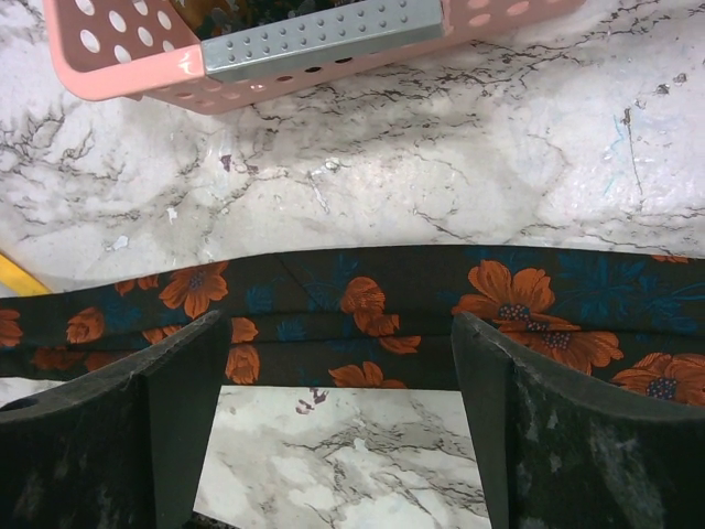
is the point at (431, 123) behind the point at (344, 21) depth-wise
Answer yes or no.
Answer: Yes.
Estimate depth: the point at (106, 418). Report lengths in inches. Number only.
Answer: 3.1
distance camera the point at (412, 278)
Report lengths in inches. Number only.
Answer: 7.8
